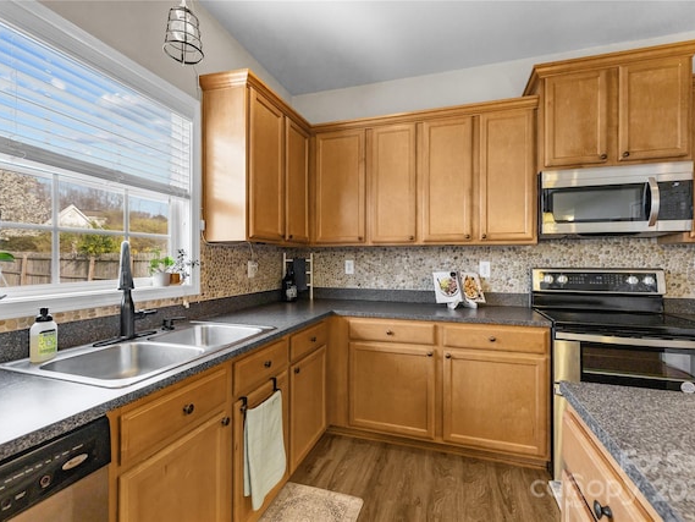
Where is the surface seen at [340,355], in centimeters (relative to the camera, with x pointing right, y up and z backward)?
(-5, -66, -240)

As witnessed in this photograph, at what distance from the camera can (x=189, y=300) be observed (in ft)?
6.71

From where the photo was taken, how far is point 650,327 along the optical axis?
1813 millimetres

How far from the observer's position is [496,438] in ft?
6.89

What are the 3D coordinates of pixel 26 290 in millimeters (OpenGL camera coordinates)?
(-1246, -114, -1366)

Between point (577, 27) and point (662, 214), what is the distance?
4.43 ft

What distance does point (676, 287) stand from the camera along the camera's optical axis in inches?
89.7

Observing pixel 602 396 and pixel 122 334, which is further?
pixel 122 334

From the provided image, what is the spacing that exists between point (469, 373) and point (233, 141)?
202 cm

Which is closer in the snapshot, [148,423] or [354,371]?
[148,423]

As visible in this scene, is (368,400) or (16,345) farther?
(368,400)

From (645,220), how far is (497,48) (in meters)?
1.56

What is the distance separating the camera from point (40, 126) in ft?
4.55

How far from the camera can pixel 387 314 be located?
7.50 feet

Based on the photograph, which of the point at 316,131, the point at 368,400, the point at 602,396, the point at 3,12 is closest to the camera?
the point at 602,396

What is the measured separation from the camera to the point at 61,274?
1503 mm

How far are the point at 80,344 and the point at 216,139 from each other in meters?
1.30

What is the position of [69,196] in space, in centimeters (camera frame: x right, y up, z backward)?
(-121, 28, -153)

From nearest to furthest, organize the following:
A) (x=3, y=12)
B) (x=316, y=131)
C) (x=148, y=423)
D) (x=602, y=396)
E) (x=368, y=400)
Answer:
(x=602, y=396), (x=148, y=423), (x=3, y=12), (x=368, y=400), (x=316, y=131)

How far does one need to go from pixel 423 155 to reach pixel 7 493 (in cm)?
255

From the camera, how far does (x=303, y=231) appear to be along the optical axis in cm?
276

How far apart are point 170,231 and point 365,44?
186 centimetres

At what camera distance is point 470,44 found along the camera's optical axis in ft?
8.05
